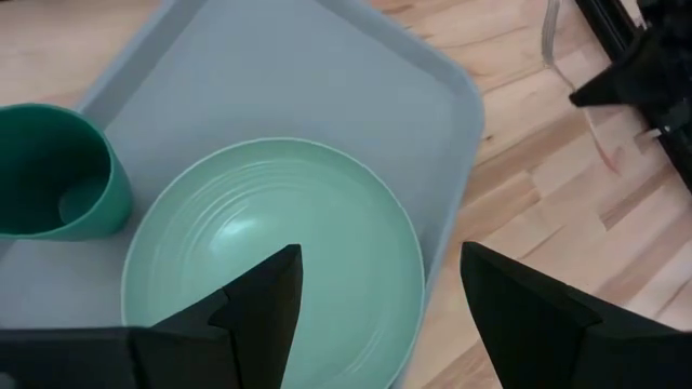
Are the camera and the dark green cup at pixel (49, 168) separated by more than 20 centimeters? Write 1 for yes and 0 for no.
1
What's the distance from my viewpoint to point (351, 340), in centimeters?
About 33.2 centimeters
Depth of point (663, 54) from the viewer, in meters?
About 0.283 meters
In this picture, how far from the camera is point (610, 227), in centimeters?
About 48.7 centimeters
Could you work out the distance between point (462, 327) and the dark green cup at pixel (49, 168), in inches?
About 15.7 inches
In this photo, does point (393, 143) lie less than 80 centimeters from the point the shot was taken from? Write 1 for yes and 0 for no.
1
